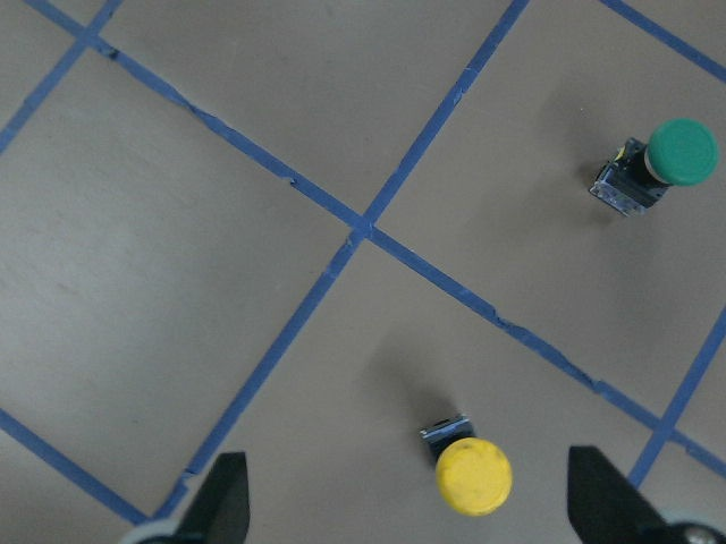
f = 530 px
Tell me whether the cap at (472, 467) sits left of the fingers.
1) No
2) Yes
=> 1
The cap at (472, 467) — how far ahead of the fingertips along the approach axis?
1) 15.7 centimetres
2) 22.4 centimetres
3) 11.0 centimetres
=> 3
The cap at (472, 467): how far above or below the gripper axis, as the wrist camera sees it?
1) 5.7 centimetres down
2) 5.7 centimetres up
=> 1
